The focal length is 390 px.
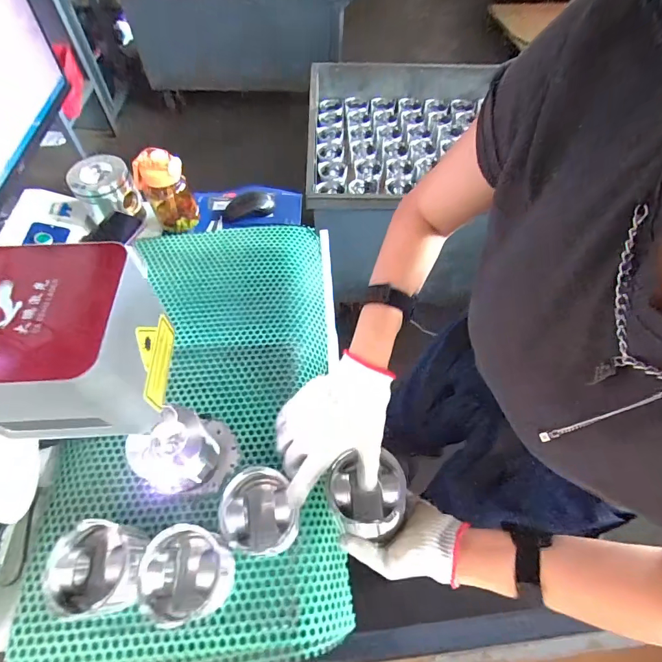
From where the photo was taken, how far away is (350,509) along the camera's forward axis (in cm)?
47.7

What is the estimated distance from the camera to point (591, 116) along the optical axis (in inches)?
8.85

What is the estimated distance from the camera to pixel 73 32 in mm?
1890

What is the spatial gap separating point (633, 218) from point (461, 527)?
0.36 meters

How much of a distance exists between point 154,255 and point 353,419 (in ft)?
1.95

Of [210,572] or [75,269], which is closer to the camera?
[75,269]

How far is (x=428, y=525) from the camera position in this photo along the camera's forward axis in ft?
1.49

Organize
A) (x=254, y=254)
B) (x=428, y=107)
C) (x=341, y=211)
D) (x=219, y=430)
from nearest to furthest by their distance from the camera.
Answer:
(x=219, y=430)
(x=254, y=254)
(x=341, y=211)
(x=428, y=107)

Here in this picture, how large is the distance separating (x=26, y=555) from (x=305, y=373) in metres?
0.45

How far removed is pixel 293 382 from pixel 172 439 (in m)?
0.21

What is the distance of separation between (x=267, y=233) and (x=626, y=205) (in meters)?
0.70

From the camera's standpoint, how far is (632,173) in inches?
8.51

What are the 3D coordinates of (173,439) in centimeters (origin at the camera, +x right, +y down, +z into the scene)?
(-20.1, 13.7, 50.6)

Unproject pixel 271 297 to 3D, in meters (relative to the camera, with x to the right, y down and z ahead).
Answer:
(-0.113, -0.065, 0.746)

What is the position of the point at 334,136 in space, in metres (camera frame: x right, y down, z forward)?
(0.010, -0.704, 1.398)

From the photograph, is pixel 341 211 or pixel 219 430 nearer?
pixel 219 430

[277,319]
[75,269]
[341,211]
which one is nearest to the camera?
[75,269]

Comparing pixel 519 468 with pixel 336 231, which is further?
pixel 336 231

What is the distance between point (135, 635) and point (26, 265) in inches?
18.20

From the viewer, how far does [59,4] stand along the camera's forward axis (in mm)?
1708

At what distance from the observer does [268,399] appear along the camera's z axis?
0.63 metres

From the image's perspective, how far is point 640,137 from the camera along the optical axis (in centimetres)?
21.0

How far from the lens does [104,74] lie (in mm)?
2233
